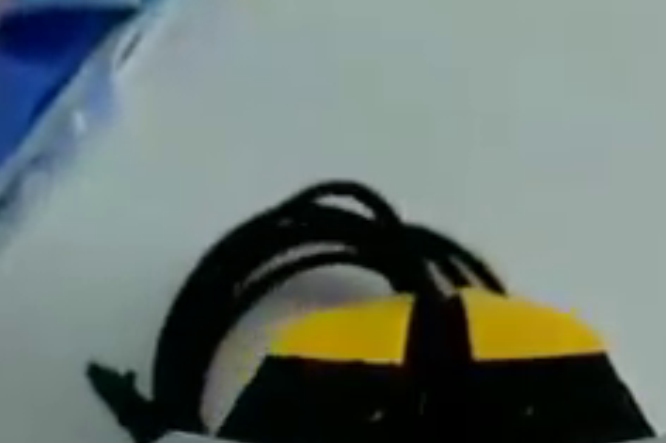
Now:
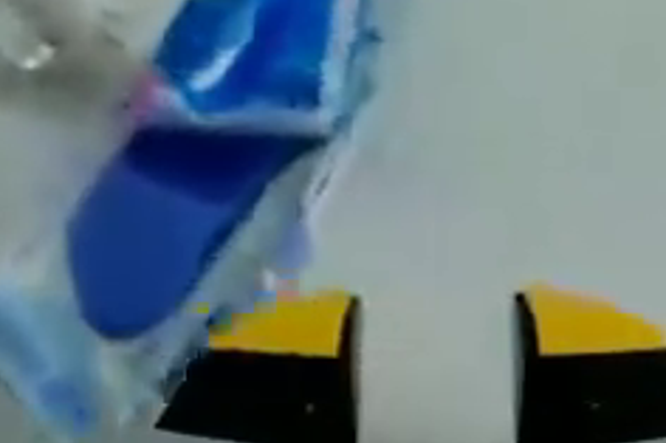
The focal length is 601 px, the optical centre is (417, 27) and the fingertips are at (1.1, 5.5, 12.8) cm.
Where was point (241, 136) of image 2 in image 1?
[70, 11]
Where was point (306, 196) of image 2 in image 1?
[115, 55]
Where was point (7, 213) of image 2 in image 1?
out of view
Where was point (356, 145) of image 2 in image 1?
[165, 20]
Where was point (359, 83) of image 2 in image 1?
out of view
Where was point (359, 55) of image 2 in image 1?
out of view
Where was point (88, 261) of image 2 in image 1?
out of view
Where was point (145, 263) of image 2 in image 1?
out of view
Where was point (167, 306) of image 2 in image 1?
[4, 153]
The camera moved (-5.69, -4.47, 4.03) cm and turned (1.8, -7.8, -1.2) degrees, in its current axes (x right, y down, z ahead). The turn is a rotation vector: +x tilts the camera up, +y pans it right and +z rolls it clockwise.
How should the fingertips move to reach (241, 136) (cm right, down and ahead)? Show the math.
Same point in image 1: (70, 11)
Lens distortion: large, but it has little effect on this depth
Without the rotation = (70, 11) rotated by (-1.8, 7.8, 1.2) degrees = (172, 24)
Parallax in y = 24 − 136 = -112 px
Pixels from centre = 24 − 27 = -3 px
Depth = (focal length × move down − pixels from centre × move ahead) ÷ parallax = (601 × (-4.47) − (-3) × 4.03) ÷ (-112) = (-2686.47 − (-12.09)) ÷ (-112) = -2674.38 ÷ (-112) = 23.9 cm
Right of the camera ≈ -7.3 cm
Down from the camera ≈ 4.6 cm
From the fingertips = (right, down, depth) − fingertips = (-7.3, 4.6, 23.9) − (1.1, 5.5, 12.8) = (-8.4, -0.9, 11.1) cm
Between the fingers? no
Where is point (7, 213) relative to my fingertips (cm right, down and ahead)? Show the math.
Same point in image 1: out of view, so can't triangulate
Depth ≈ 23.6 cm
Right of the camera ≈ -20.3 cm
Down from the camera ≈ 9.2 cm
From the fingertips = (right, down, depth) − fingertips = (-20.3, 9.2, 23.6) − (1.1, 5.5, 12.8) = (-21.4, 3.7, 10.8) cm
Between the fingers? no
